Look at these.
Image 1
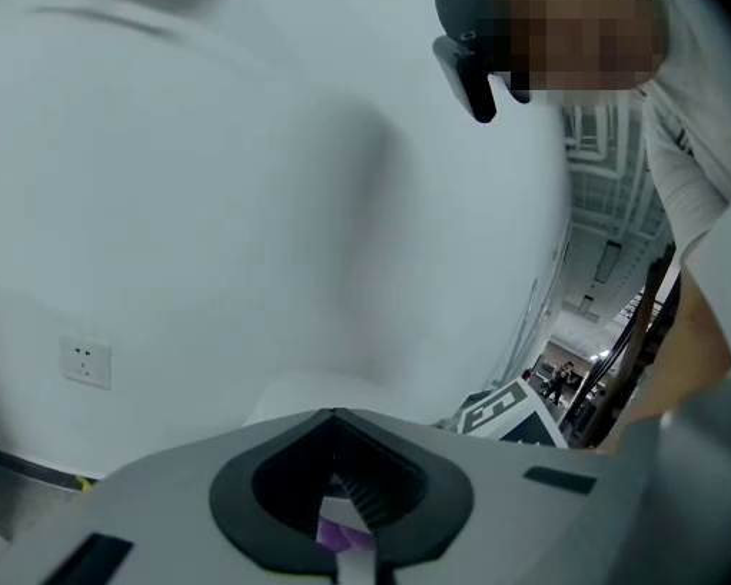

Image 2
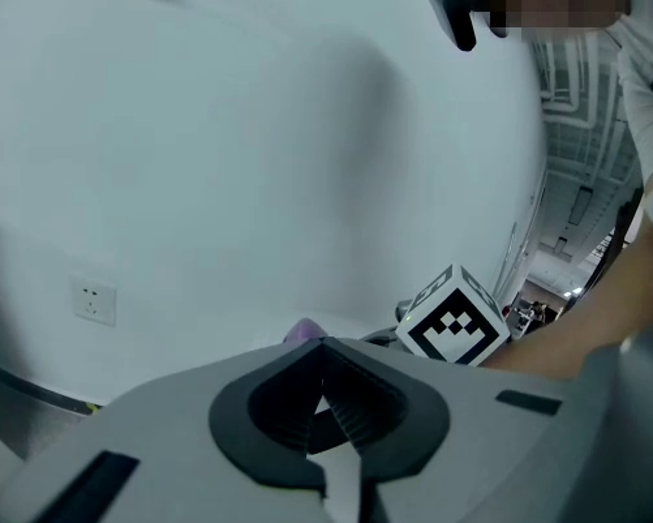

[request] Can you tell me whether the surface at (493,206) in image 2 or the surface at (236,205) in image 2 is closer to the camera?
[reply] The surface at (236,205) in image 2, by the look of it.
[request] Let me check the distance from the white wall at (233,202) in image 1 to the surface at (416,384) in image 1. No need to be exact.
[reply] I get 74 cm.
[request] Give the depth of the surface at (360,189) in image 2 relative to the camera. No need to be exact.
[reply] About 36 cm.
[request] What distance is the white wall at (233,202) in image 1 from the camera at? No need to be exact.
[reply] Approximately 24 cm.
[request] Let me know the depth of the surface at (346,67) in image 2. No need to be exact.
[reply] 24 cm, roughly.
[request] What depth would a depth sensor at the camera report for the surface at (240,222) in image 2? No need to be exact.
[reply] The surface at (240,222) in image 2 sits about 28 cm away.
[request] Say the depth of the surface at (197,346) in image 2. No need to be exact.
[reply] 33 cm, roughly.
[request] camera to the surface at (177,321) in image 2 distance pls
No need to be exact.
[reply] It's about 29 cm away.
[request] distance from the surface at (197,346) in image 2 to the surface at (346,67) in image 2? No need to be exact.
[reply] 57 cm or so.
